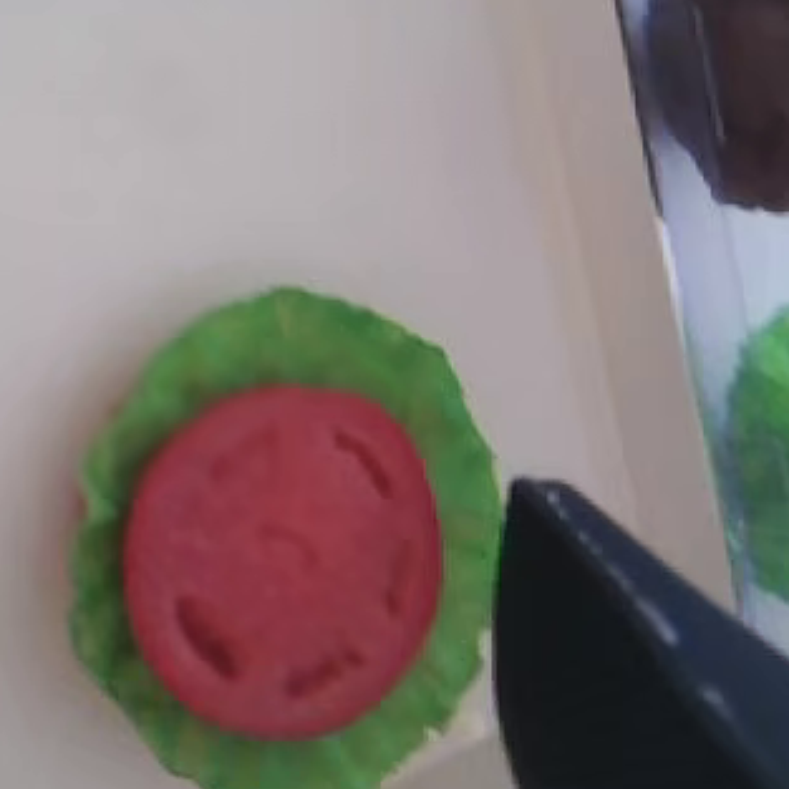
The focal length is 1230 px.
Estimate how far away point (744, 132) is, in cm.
34.7
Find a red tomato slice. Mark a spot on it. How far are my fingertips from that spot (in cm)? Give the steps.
Where the fingertips would meet: pixel (232, 527), depth ≈ 12.1 cm
Red tomato slice: pixel (283, 543), depth ≈ 28.7 cm
Ahead = object depth - fingertip depth = 28.7 - 12.1 = 16.6 cm
Right of the fingertips ≈ 1.3 cm
Down from the fingertips ≈ 4.2 cm
Total distance = √(ahead² + right² + down²) = √(16.6² + 1.3² + 4.2²) = 17.2 cm
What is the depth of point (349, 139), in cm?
33.0
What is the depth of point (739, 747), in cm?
7.3
